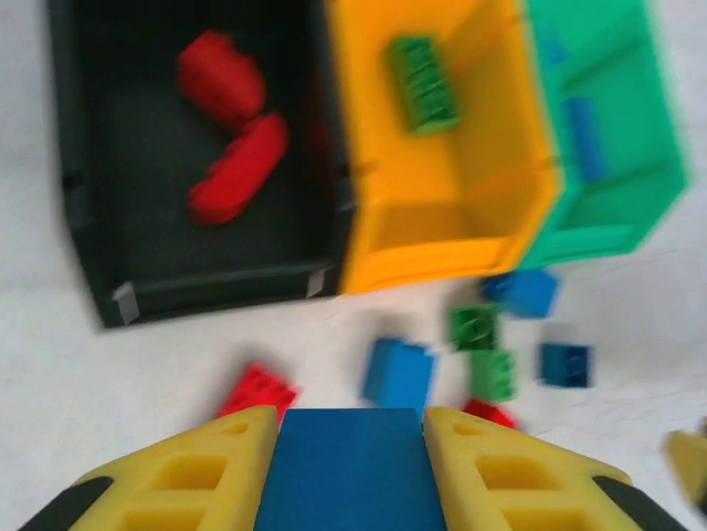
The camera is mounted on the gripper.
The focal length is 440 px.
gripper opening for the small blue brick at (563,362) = 3.6 centimeters.
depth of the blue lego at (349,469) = 7.3 centimeters.
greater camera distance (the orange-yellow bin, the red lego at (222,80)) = The orange-yellow bin.
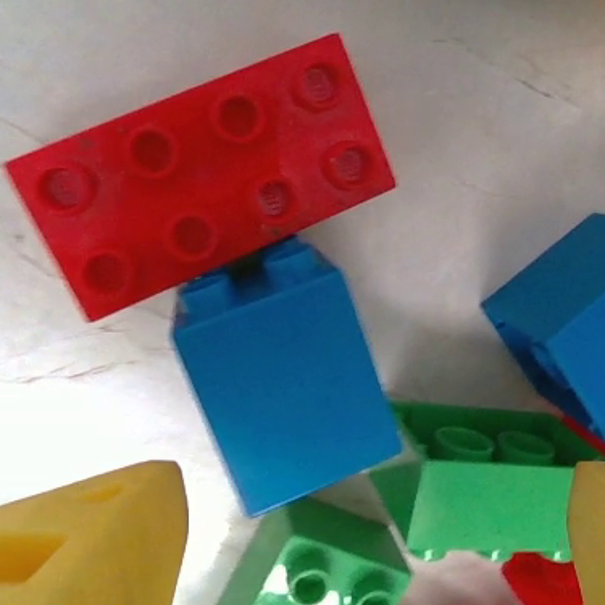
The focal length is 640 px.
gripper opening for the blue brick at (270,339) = 3.0 centimeters.
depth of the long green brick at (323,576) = 13.1 centimeters.
